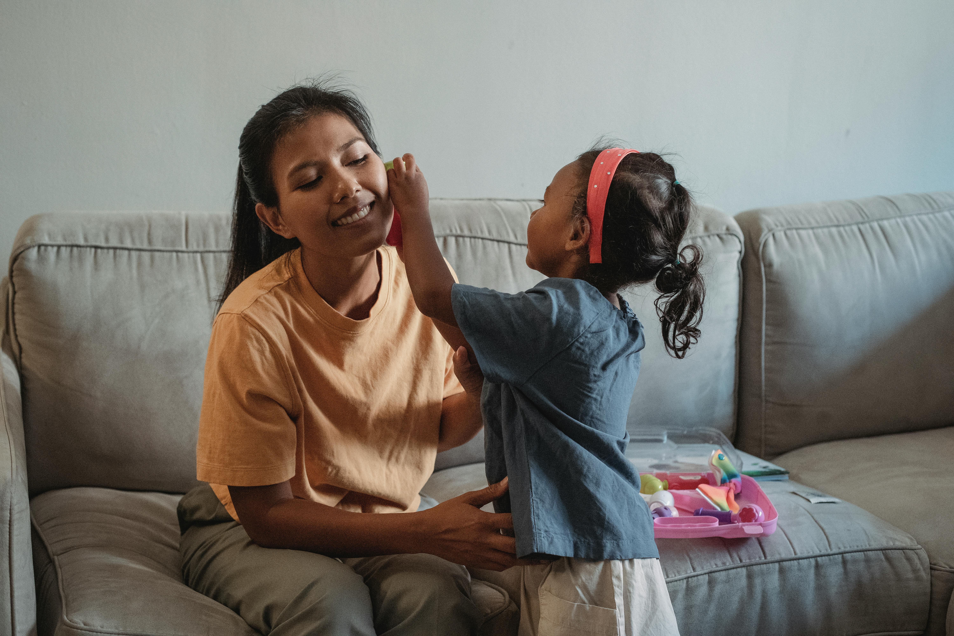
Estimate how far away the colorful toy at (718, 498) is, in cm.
140.6
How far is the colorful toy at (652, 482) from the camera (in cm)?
145.7
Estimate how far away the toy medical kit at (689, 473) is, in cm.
148.2
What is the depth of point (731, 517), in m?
1.31
